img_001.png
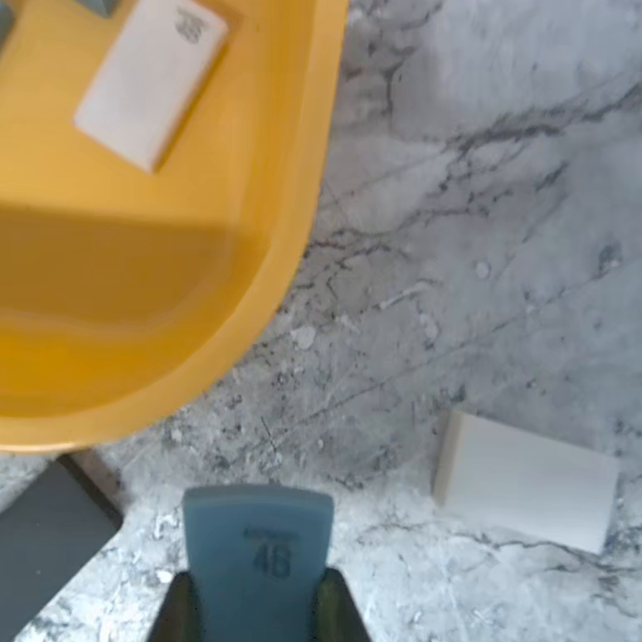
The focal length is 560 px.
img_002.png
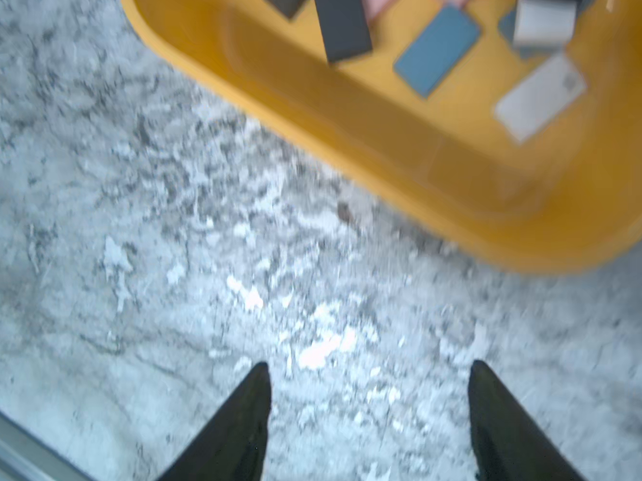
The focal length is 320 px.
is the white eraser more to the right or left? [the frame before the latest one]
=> left
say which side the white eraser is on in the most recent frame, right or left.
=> right
